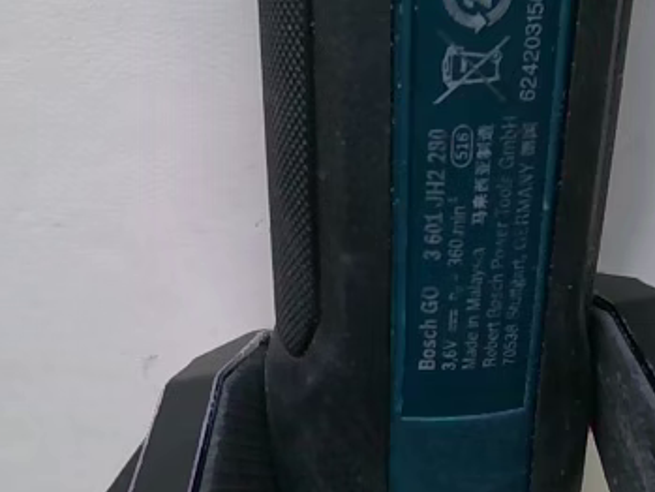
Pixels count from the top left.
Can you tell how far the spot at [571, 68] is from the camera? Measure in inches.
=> about 2.5 inches
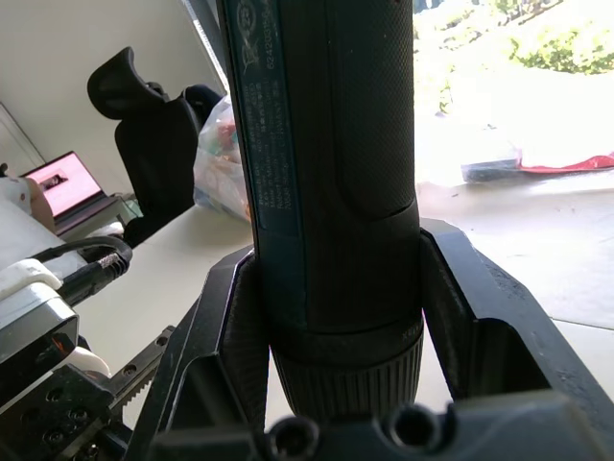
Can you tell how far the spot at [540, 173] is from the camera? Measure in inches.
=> about 14.3 inches
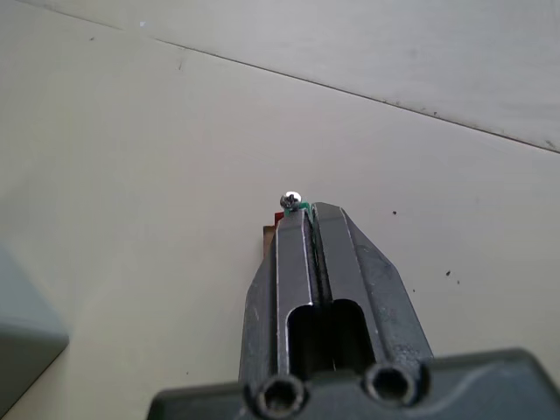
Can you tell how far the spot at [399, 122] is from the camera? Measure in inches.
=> about 5.1 inches
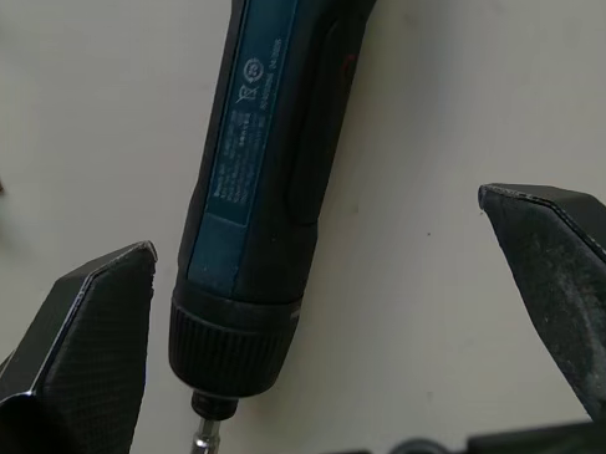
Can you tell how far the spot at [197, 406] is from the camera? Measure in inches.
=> about 5.4 inches
